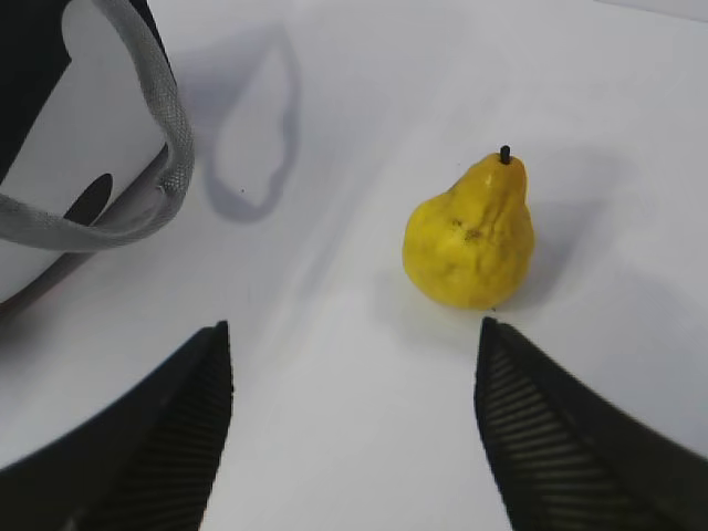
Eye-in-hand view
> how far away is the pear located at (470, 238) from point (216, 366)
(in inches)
7.4
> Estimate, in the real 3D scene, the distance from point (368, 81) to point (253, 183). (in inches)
5.4
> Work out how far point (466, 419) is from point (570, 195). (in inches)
6.6
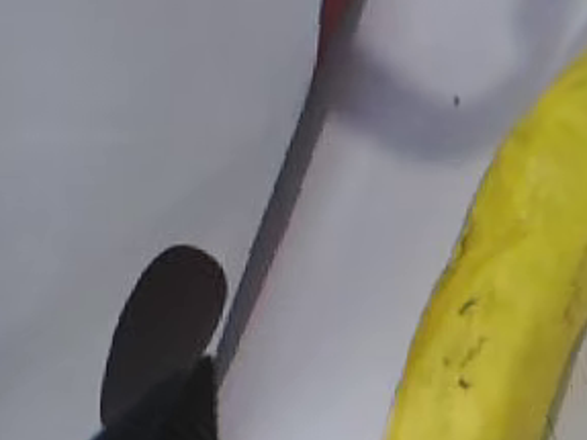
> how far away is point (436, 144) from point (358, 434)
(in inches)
3.4
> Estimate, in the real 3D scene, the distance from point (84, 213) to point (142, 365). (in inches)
2.1
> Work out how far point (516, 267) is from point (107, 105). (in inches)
3.5
